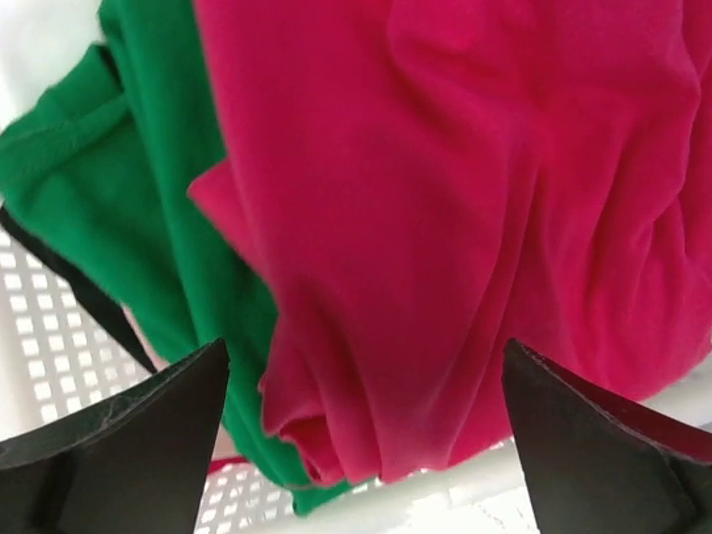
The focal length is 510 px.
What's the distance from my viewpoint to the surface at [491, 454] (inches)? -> 8.3
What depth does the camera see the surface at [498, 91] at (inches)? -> 5.5
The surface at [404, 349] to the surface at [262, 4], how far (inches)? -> 4.0
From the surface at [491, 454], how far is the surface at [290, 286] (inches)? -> 5.0
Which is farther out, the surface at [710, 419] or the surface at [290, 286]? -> surface at [710, 419]
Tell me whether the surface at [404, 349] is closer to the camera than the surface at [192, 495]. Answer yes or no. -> no
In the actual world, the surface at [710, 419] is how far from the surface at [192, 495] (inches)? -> 8.2
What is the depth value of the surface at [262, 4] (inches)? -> 5.4
